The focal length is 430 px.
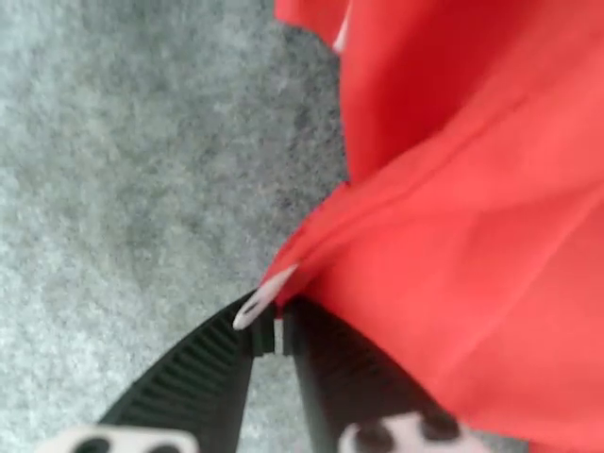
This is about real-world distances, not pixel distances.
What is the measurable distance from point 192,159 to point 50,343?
10.0 centimetres

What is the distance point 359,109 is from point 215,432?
8.9cm

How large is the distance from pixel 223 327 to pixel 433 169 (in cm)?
7.0

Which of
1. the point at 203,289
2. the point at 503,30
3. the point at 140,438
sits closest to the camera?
the point at 140,438

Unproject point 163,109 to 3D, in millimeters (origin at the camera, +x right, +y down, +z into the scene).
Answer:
(-45, -39, 141)

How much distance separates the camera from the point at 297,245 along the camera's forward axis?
12.6cm

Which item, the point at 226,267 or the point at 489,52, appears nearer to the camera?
the point at 489,52

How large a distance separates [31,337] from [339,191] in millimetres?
140

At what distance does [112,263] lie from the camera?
0.521 ft

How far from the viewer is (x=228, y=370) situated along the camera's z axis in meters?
0.10

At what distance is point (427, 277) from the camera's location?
5.19 inches

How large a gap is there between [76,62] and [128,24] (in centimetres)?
2.3

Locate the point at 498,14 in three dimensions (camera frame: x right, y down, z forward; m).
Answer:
(0.051, -0.054, 0.109)

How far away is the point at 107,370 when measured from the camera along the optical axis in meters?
0.17

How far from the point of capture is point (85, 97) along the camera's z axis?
144 mm

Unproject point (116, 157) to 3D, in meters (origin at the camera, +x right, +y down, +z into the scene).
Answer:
(-0.064, -0.024, 0.148)

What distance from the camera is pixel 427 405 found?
83 mm

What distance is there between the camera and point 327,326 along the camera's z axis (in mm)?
115

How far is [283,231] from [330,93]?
0.155ft

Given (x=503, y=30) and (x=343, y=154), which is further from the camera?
(x=343, y=154)

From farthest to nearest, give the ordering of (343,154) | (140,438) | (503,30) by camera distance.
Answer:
(343,154), (503,30), (140,438)

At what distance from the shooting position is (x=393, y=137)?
12.1 cm
